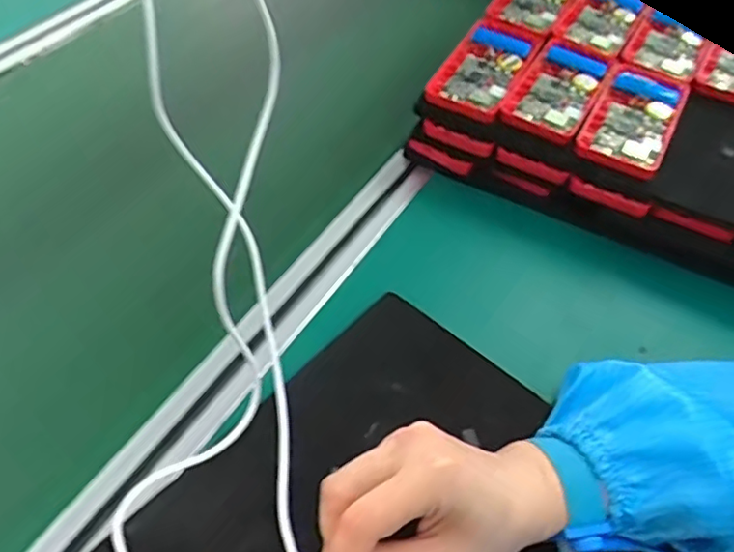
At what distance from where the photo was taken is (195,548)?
1.095ft

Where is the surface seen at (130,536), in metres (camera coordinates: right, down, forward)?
(-0.127, 0.140, 0.339)

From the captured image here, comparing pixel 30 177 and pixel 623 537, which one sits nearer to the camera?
pixel 623 537

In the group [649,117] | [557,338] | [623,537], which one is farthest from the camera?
[557,338]

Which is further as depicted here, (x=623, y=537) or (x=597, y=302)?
(x=597, y=302)

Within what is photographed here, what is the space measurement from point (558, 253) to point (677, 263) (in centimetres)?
9.0

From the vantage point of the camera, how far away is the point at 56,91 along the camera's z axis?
1.965 feet

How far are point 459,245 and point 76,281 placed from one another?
13.14 inches

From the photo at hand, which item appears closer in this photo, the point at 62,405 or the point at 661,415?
the point at 661,415

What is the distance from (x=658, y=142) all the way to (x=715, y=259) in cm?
10.0

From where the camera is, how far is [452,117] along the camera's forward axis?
51.2 cm

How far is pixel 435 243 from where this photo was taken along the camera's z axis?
567mm

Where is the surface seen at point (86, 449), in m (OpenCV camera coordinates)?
(-0.240, 0.148, 0.539)

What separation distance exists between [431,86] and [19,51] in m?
0.476

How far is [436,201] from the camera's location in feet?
1.772

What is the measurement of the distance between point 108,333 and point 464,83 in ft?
1.208

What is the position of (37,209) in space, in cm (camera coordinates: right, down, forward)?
(-28.1, -5.7, 53.5)

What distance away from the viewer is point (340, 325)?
63.6 cm

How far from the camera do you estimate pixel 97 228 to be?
0.532 m

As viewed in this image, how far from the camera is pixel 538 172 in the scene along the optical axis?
1.647ft

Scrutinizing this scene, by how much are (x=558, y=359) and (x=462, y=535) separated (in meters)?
0.303

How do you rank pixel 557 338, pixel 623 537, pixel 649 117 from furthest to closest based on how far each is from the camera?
pixel 557 338, pixel 649 117, pixel 623 537

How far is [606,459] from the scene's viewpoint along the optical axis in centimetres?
32.5
